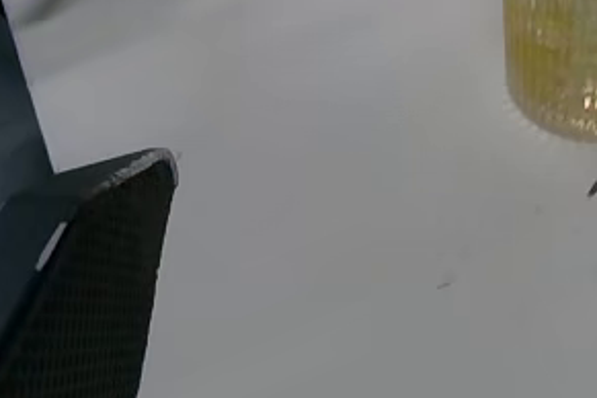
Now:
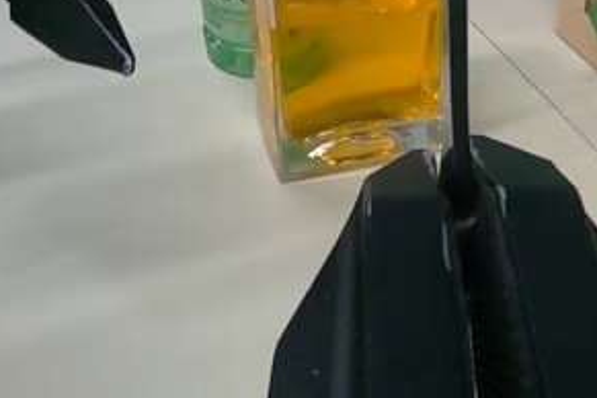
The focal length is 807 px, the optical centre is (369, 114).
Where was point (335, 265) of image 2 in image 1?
on the gripper
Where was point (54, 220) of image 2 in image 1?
out of view
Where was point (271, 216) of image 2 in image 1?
out of view
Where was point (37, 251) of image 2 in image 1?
out of view
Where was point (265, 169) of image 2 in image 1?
out of view
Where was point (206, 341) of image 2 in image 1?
out of view
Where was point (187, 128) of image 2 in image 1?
out of view
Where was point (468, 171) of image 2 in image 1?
on the gripper
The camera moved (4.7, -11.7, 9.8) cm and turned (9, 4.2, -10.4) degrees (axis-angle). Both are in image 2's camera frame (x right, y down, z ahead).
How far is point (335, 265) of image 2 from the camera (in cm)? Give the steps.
Match in image 1: it moves with the camera, so can't triangulate
Depth ≈ 7.5 cm
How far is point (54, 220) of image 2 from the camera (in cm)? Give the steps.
Match in image 1: out of view, so can't triangulate
Depth ≈ 35.5 cm
